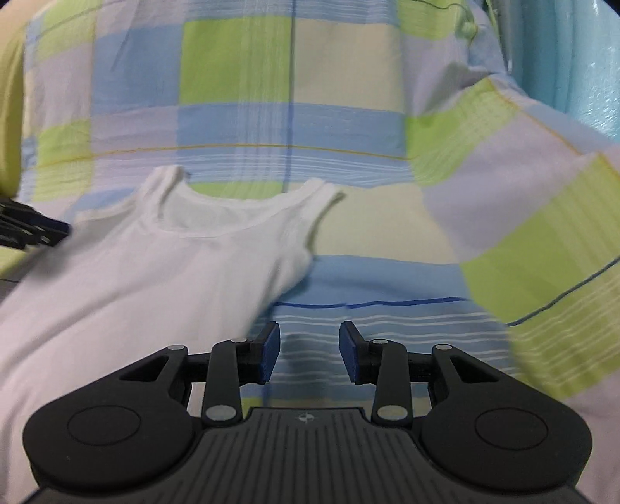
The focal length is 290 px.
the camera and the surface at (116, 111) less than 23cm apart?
No
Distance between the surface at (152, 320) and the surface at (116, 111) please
Approximately 36.9cm
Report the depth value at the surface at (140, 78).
Approximately 31.6cm
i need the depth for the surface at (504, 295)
Approximately 17.4cm
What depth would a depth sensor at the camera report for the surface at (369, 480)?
Approximately 3.6cm
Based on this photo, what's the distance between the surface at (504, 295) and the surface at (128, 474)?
Approximately 22.8cm
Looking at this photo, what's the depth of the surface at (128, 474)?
Approximately 3.1cm
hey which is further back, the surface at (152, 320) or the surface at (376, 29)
The surface at (376, 29)
